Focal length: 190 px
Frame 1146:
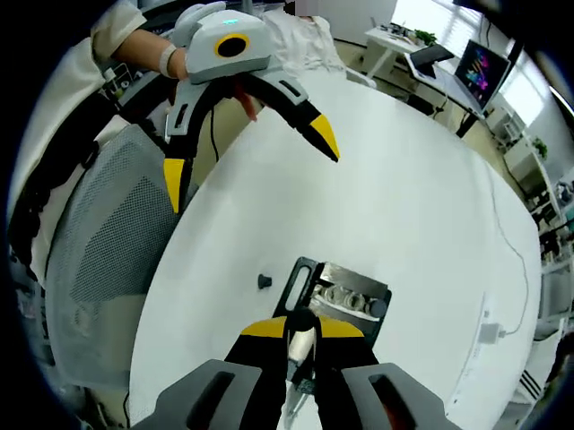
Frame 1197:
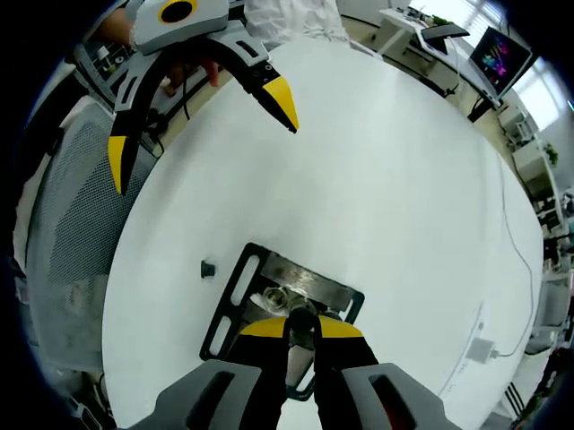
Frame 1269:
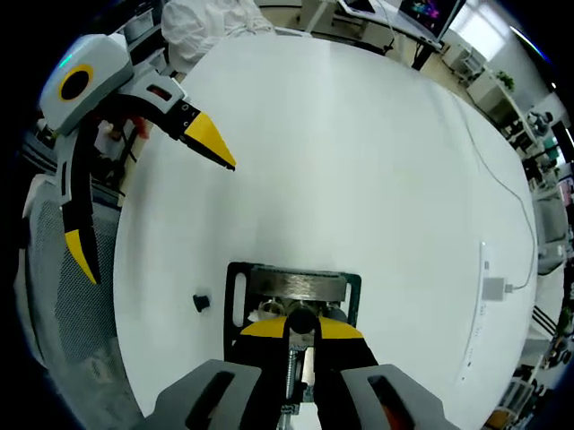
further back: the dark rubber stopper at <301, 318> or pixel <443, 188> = pixel <443, 188>
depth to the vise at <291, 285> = 14.2 cm
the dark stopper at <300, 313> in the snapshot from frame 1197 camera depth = 11.8 cm
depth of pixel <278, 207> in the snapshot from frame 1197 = 20.0 cm
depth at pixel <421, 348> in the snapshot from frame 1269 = 18.0 cm
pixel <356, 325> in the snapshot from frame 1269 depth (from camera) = 18.1 cm
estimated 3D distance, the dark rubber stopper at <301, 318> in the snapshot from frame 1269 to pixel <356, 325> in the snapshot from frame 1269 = 10.1 cm
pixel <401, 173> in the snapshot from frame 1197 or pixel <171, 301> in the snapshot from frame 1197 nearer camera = pixel <171, 301> in the snapshot from frame 1197
